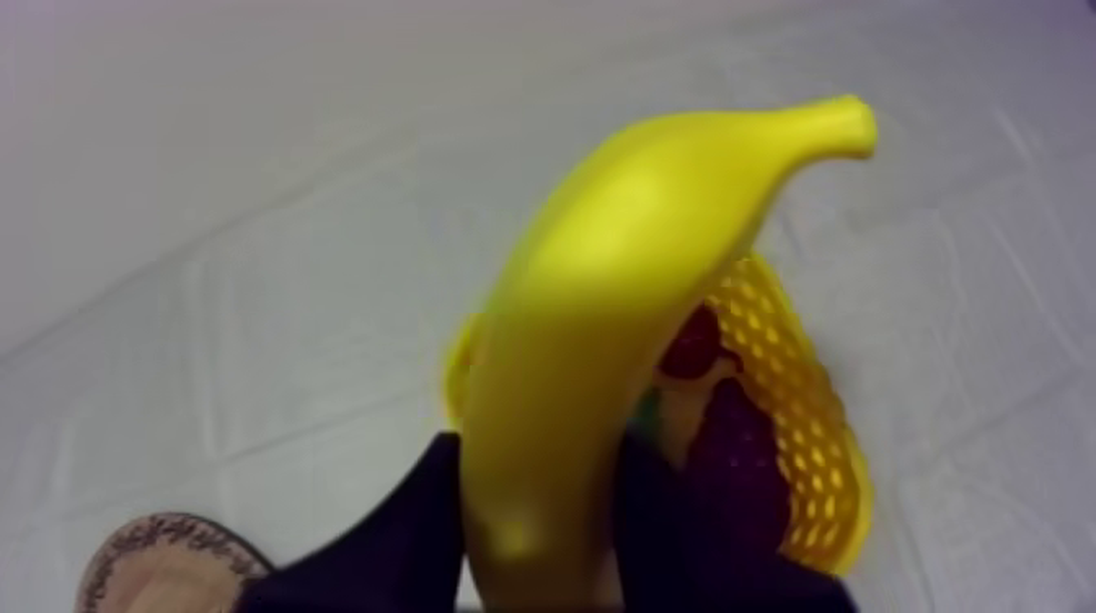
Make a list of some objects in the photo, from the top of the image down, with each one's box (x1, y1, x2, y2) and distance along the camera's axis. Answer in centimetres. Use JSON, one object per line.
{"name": "yellow plastic basket", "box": [706, 254, 873, 574], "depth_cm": 31.0}
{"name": "red toy fruit", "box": [659, 305, 721, 380], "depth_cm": 36.4}
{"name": "patterned plate", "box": [75, 514, 272, 613], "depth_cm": 40.8}

